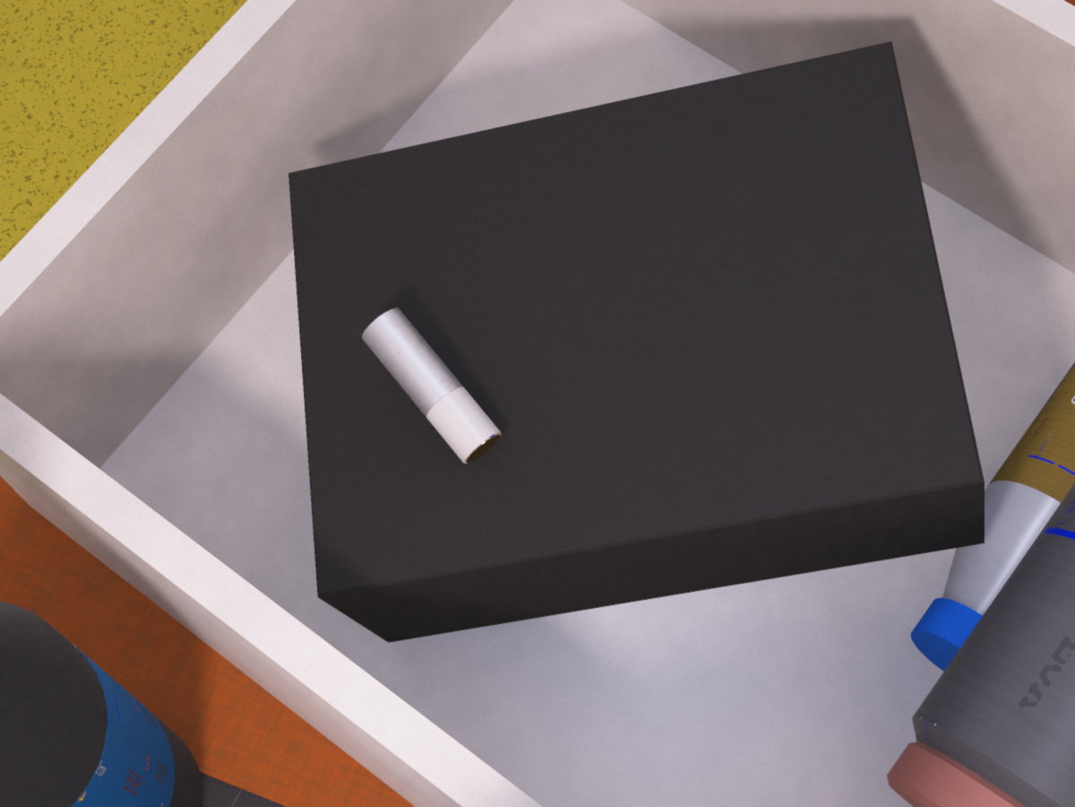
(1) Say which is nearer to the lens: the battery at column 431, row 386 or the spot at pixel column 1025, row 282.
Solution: the battery at column 431, row 386
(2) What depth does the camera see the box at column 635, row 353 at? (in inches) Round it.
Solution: 21 inches
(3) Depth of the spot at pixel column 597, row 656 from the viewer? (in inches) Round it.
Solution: 23 inches
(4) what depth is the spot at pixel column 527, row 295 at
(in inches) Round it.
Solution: 22 inches
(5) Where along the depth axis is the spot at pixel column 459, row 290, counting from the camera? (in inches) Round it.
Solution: 22 inches
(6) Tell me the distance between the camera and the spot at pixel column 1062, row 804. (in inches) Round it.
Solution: 18 inches
